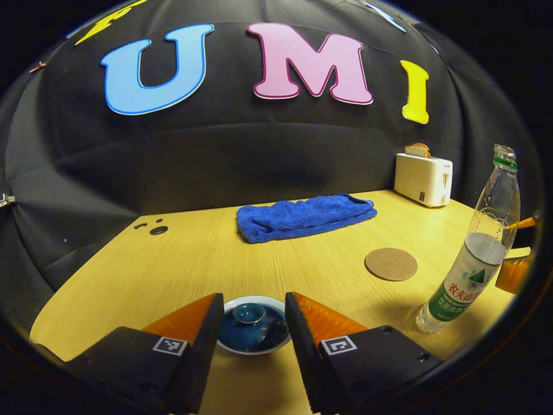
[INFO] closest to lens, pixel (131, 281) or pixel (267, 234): pixel (131, 281)
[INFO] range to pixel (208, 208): 555mm
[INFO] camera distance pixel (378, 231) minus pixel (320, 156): -141mm
